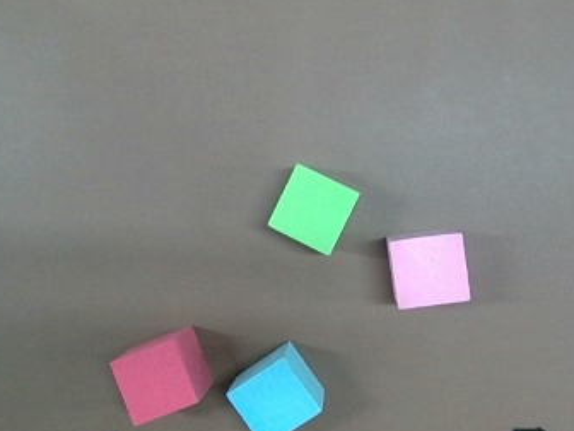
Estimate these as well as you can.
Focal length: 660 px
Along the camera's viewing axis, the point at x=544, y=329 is 60 centimeters out.
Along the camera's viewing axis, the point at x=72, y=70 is 65 centimeters out.
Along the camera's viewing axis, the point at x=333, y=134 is 62 centimeters out.
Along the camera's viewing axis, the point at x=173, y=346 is 58 centimeters out.
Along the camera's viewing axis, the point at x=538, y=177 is 60 centimeters out.
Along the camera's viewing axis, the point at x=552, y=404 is 60 centimeters out.
